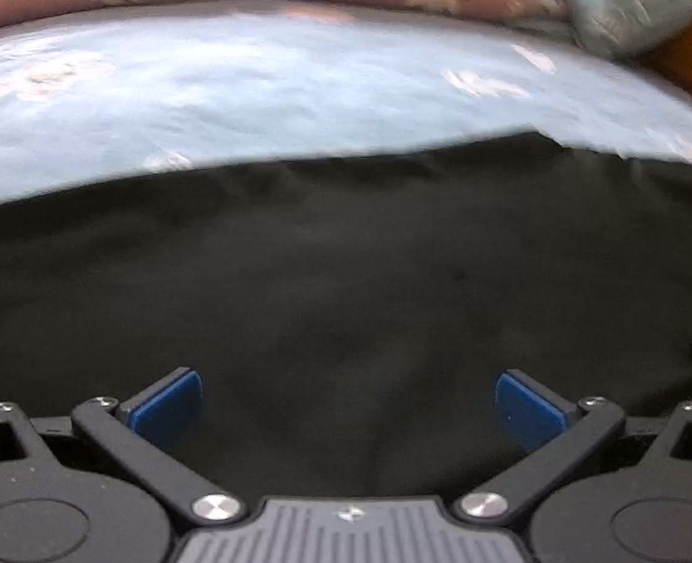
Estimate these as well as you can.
Between the spot at (302, 234) and the spot at (461, 18), which is at greater depth?
(1) the spot at (302, 234) (2) the spot at (461, 18)
Answer:
2
Between the spot at (11, 12) and the spot at (375, 414), which is at greater depth?
(1) the spot at (375, 414) (2) the spot at (11, 12)
Answer:
2
How far away does the spot at (4, 275) sit from the point where this was shot?
(1) 18 centimetres (2) 5 centimetres (3) 35 centimetres (4) 9 centimetres
Answer:
1
how far away is the spot at (82, 356) from the camera in this shot
(1) 7 centimetres (2) 16 centimetres
Answer:
2
